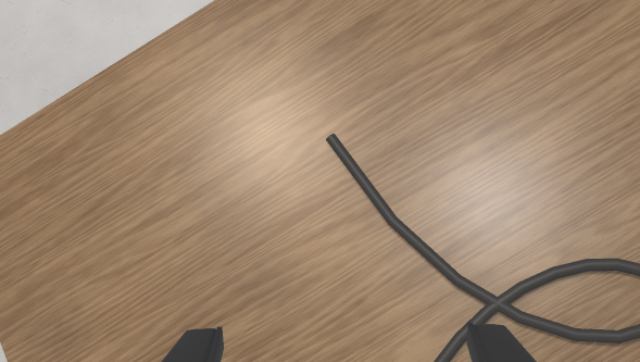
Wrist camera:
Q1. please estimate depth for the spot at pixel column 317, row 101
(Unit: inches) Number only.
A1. 15.0

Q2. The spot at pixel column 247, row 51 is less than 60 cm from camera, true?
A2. Yes

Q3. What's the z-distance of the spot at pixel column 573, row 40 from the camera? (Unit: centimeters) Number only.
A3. 36.1

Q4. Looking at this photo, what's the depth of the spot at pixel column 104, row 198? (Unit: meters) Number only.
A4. 0.393

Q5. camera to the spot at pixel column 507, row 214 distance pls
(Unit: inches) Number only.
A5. 13.6

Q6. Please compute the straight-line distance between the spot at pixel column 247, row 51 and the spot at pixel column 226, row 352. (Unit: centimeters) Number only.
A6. 16.6

